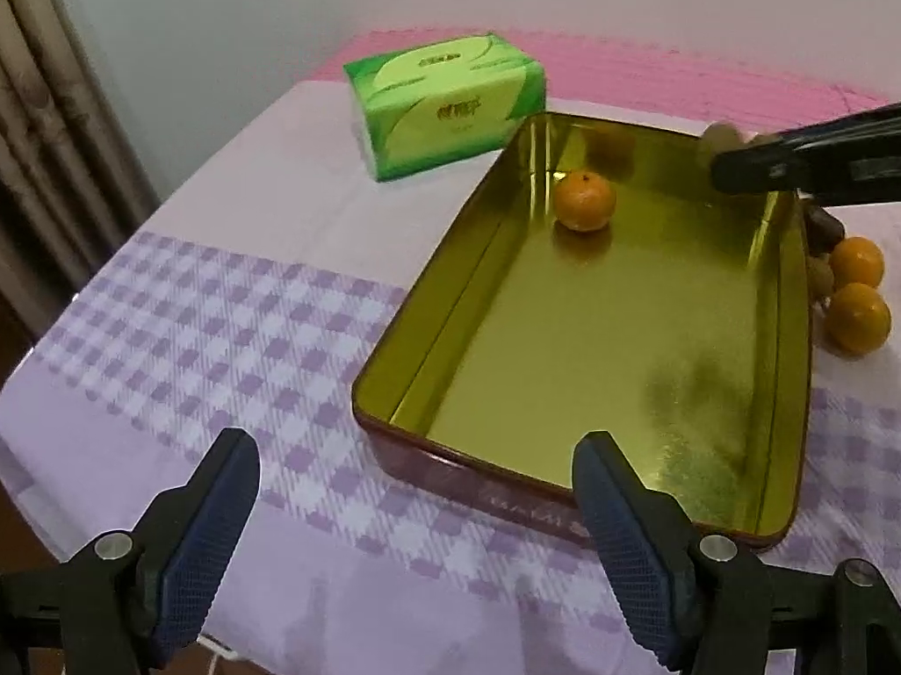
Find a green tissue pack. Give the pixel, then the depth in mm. (443, 104), 354 mm
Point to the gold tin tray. (456, 278)
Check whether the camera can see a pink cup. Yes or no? no
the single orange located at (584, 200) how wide 39 mm
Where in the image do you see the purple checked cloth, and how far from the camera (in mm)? (201, 333), 308 mm
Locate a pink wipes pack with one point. I can't spot any pink wipes pack.
